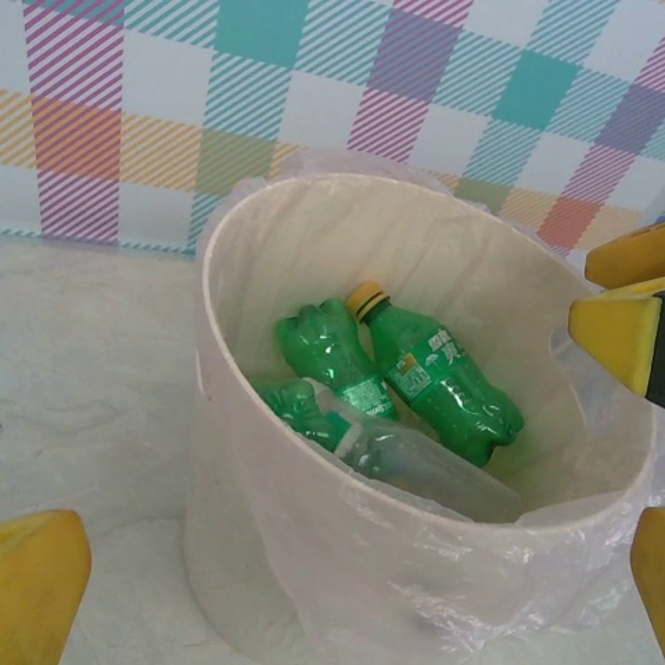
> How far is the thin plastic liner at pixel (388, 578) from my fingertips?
123 millimetres, roughly.
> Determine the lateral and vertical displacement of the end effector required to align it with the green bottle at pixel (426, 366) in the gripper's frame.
The gripper should go 51 millimetres right and 120 millimetres down.
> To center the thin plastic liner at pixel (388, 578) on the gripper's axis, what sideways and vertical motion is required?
You'd move 12 millimetres right and 98 millimetres down.
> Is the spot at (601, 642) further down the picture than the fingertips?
Yes.
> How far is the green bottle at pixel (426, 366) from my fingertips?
304 millimetres, roughly.
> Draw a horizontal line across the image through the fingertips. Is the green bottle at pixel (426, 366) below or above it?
The green bottle at pixel (426, 366) appears above the fingertips in the image.
